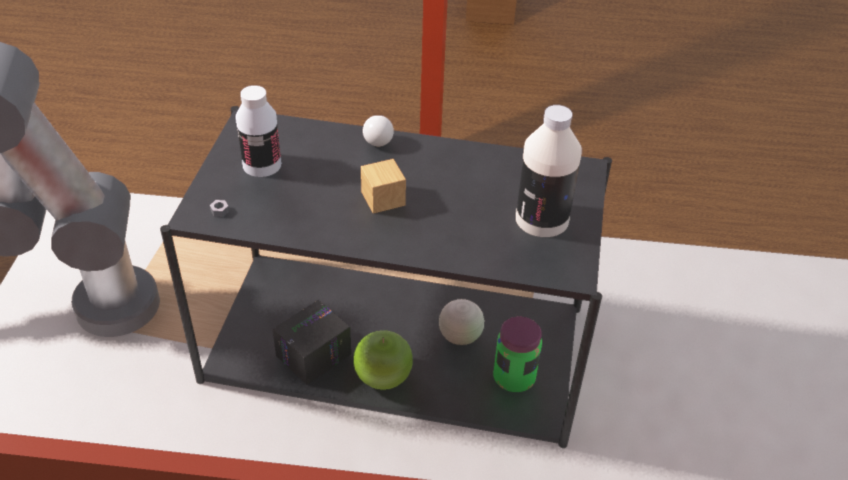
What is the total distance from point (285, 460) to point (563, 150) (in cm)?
55.6

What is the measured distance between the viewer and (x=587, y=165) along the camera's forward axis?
4.007ft

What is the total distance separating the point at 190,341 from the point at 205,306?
0.177 metres

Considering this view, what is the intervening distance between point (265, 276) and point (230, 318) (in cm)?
9.8

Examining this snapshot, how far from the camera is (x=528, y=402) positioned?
1.295 meters

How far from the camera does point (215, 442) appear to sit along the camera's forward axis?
1249 mm

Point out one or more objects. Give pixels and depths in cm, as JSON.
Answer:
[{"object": "ball", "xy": [378, 131], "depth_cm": 121.1}, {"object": "bottle", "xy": [549, 175], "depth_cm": 105.3}]

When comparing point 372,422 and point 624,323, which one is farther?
point 624,323

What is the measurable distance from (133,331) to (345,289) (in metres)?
0.323

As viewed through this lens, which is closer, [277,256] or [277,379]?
[277,379]

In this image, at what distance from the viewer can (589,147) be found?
321.4 cm

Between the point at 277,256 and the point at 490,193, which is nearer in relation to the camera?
the point at 490,193

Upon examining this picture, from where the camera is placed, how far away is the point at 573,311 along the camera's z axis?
1.421 meters

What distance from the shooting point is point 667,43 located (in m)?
3.716

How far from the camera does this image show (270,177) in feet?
3.897

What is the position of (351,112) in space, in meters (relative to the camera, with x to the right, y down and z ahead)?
(-0.261, -0.459, 3.327)

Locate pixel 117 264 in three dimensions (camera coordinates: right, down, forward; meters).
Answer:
(-0.438, 0.035, 1.321)

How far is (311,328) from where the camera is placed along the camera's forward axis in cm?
130.2
